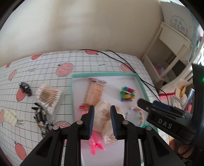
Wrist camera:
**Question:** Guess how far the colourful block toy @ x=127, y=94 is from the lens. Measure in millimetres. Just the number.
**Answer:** 218

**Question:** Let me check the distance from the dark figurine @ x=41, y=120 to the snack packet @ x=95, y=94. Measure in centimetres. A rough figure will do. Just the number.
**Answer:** 15

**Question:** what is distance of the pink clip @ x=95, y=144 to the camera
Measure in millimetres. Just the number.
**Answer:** 138

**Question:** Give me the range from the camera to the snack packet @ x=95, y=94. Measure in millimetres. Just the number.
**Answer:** 200

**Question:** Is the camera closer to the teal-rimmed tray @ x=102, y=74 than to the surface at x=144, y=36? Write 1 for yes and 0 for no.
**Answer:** 1

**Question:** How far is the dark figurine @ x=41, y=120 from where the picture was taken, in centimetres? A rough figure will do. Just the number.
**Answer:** 13

